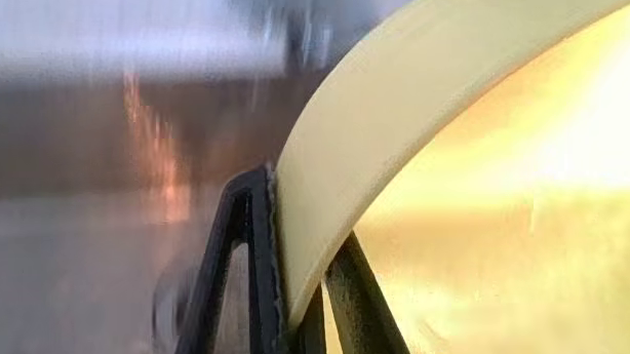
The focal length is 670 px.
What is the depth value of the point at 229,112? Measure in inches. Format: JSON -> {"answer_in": 17.5}
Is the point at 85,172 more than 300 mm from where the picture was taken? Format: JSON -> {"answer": true}
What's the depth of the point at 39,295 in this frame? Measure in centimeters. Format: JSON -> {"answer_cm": 50.3}
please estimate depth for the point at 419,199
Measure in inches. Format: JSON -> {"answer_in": 6.9}
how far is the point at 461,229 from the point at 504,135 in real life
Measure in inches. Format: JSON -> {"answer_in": 1.0}
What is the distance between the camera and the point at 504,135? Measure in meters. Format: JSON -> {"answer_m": 0.170}
